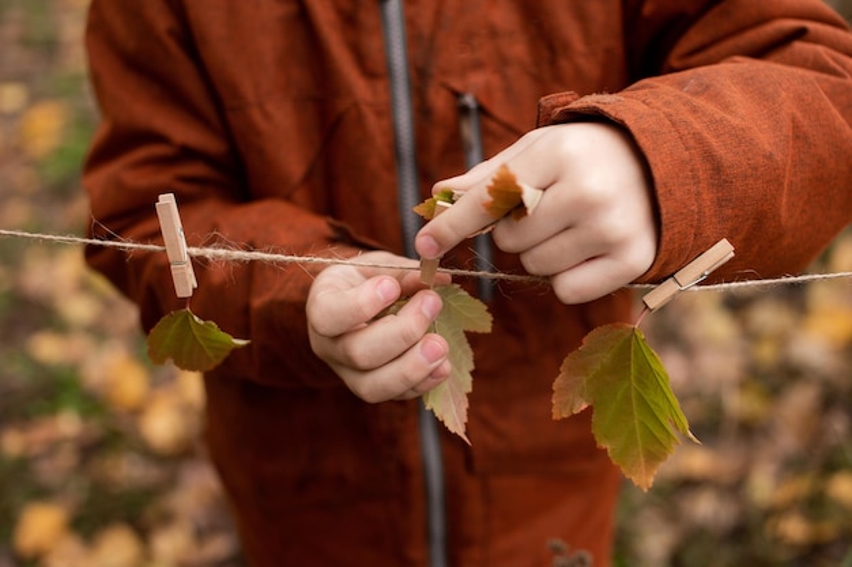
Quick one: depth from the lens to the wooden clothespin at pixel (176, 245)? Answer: 0.557 m
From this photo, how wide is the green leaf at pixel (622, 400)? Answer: 0.054 m
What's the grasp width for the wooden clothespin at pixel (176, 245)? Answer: 0.008 m
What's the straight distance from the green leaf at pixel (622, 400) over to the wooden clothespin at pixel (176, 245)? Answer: 0.209 m
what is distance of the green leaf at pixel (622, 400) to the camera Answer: 0.573 m
